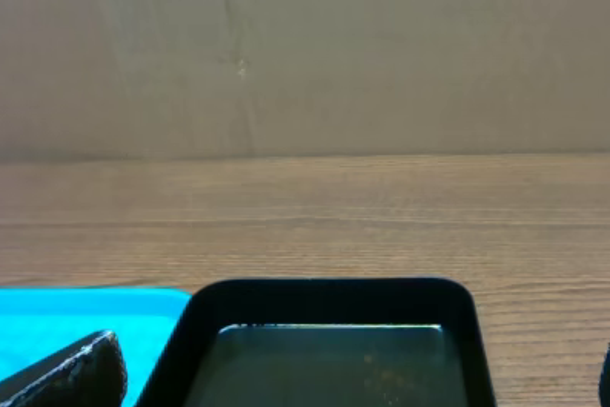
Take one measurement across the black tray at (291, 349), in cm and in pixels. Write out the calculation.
Real size ≈ 19.0 cm
Edge pixels: (157, 366), (486, 366)
Size in the image = 486 − 157 = 329 px
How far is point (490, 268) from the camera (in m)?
0.416
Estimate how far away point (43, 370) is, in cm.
7.4
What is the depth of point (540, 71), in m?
0.581
